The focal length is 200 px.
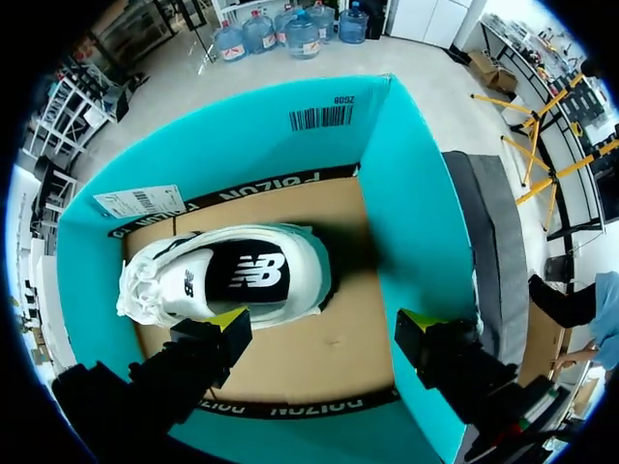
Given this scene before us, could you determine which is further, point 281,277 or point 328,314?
point 328,314

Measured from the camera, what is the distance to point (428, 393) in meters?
0.106

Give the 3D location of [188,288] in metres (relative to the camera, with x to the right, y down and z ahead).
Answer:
(-0.104, 0.039, 0.128)

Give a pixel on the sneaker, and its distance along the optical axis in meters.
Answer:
(226, 276), 0.176 meters

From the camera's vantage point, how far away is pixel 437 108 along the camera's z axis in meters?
1.174

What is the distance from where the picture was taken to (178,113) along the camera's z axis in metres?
1.183

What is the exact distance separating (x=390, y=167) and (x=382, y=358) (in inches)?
8.09

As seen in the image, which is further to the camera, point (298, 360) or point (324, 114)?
point (298, 360)

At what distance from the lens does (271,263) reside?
0.175 metres

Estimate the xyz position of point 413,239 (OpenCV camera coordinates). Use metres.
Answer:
(0.058, 0.001, 0.124)

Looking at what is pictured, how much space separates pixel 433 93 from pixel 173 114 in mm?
2274

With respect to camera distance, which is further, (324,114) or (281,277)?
(281,277)

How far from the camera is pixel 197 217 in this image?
8.94 inches

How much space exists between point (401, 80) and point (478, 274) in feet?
5.673

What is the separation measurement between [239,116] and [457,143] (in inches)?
62.07

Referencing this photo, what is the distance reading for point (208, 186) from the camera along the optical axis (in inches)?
6.87

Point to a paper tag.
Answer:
[139,199]

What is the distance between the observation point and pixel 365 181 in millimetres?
204

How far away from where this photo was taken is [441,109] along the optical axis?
1174 millimetres
